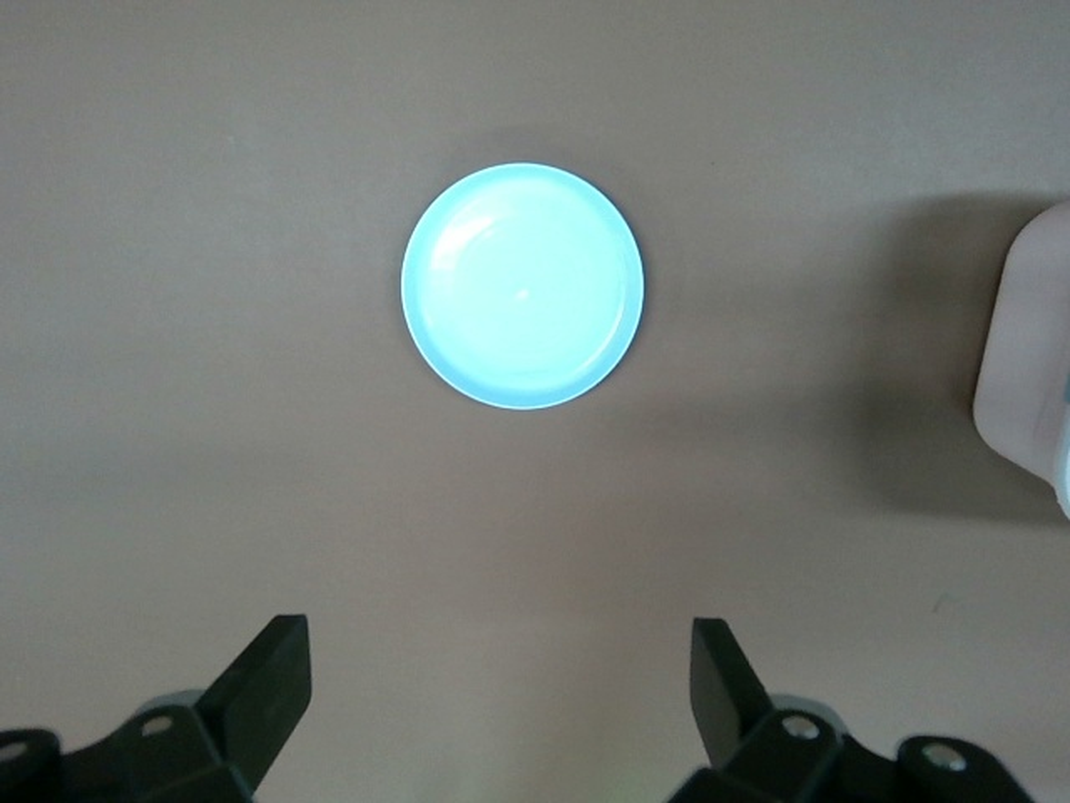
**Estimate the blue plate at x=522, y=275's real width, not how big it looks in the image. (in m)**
Close to 0.185 m.

